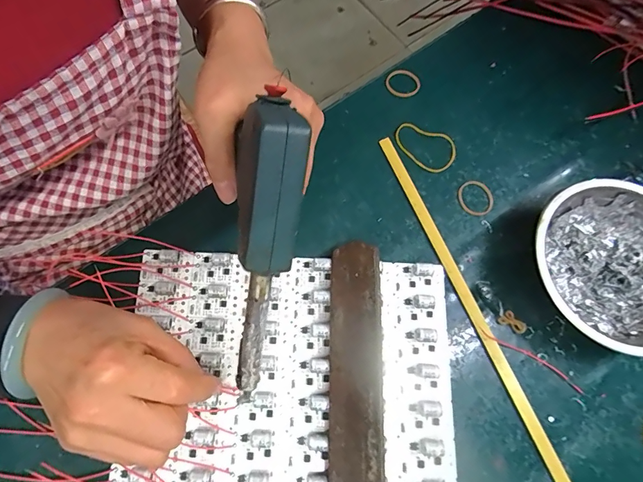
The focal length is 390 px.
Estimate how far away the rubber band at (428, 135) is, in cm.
34.1
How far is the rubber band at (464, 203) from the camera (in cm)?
33.0
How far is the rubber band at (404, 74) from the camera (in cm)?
36.1
